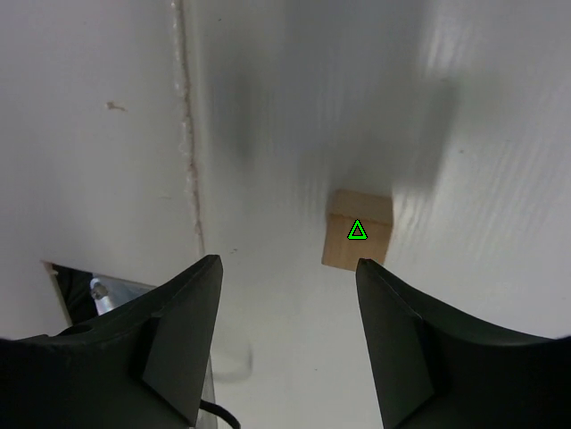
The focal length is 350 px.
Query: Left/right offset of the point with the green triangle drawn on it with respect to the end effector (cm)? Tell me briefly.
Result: That's 3cm right.
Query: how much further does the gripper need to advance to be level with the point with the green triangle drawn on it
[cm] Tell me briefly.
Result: Around 2cm forward.
